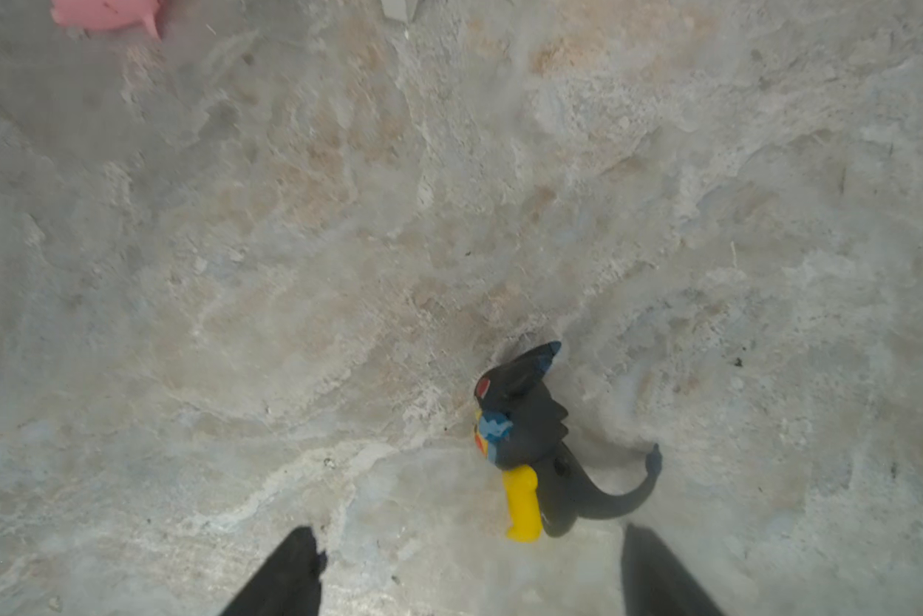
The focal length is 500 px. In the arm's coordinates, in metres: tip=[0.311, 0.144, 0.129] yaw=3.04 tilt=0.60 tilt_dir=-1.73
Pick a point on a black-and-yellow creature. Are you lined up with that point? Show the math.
Black-and-yellow creature: at (524, 441)
Going straight down, the gripper lands at: (469, 439)
Offset right in the image ≈ 0.018 m
Offset up in the image ≈ 0.006 m
Image right, in the arm's axes = (cos(yaw), sin(yaw)) = (cos(3.04), sin(3.04)) = (-0.995, 0.101)
Image up, in the arm's axes = (-sin(yaw), cos(yaw)) = (-0.101, -0.995)
Move = offset right · image right + offset up · image up = 0.018 · (-0.995, 0.101) + 0.006 · (-0.101, -0.995) = (-0.019, -0.004) m
Target = tip + move = (0.311, 0.144) + (-0.019, -0.004) = (0.292, 0.140) m
Distance to move = √((-0.019)² + (-0.004)²) = 0.019 m
Lined up (within 0.02 m)? 0.019 < 0.02, so yes
